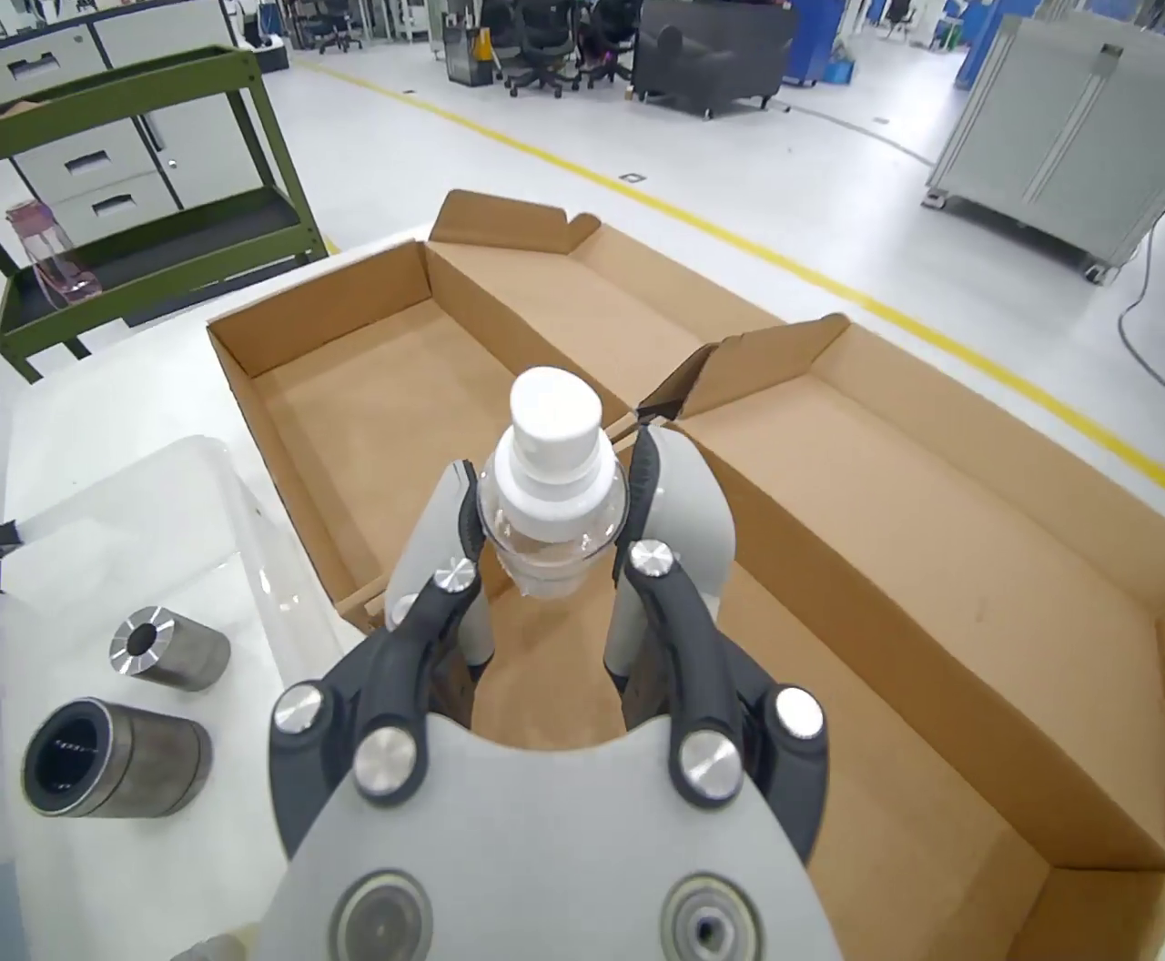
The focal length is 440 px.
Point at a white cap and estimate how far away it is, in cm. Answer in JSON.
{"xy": [556, 455], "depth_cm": 8.4}
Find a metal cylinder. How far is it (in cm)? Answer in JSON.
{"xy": [98, 759], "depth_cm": 17.6}
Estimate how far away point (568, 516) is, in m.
0.094
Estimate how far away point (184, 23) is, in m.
1.036
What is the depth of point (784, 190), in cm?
204.0
